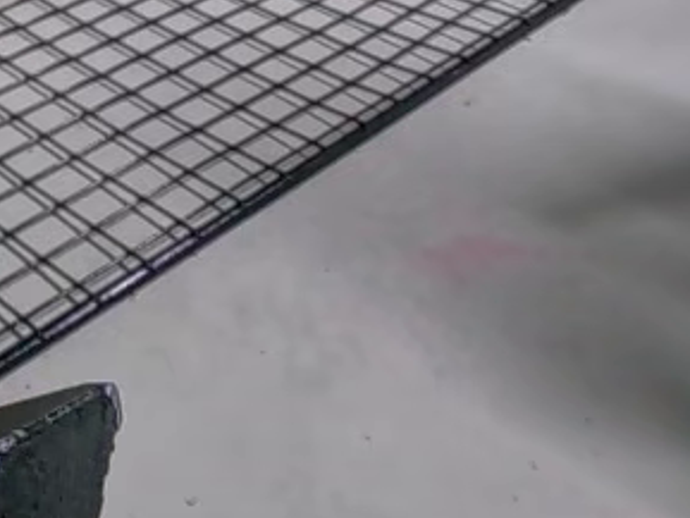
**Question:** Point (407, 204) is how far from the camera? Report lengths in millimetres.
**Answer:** 202 millimetres.

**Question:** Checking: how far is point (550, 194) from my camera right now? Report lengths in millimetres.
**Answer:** 203 millimetres.

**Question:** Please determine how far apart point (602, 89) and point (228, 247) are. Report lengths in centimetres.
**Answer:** 10.3 centimetres.

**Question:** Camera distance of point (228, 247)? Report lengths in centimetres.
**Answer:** 19.4 centimetres.

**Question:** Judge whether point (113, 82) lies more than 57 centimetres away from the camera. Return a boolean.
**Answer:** False

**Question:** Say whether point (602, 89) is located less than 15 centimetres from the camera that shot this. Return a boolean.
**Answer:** False

